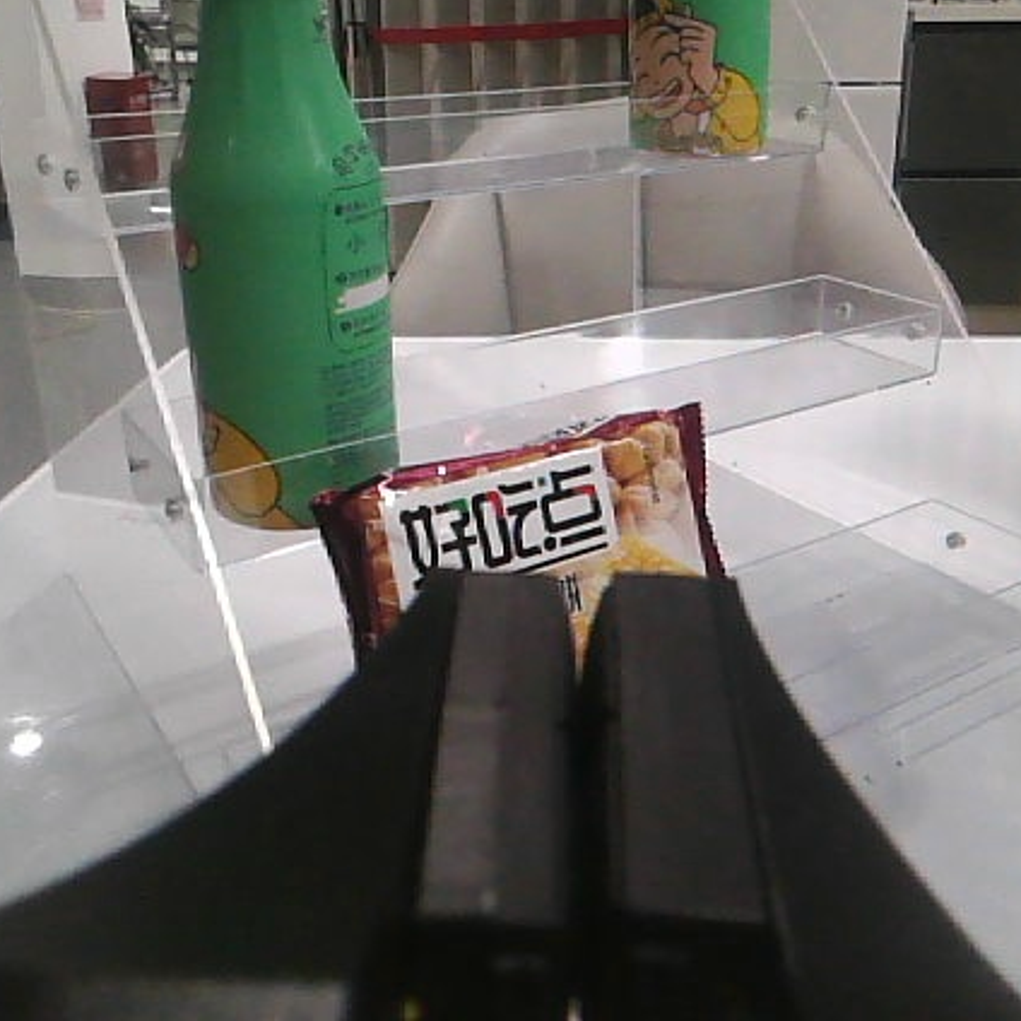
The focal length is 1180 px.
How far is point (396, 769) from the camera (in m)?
0.081
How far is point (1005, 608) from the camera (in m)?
0.535
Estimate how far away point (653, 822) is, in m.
0.076
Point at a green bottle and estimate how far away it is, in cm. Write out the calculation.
Pixel: (275, 176)
Opposite edges: (174, 203), (378, 182)
Size in the image = sqrt((378 - 174)**2 + (203 - 182)**2) = 205 px
Real size ~ 6.1 cm
Depth = focal length * real size / size in the image = 1180 * 6.1 / 205 = 35.1 cm
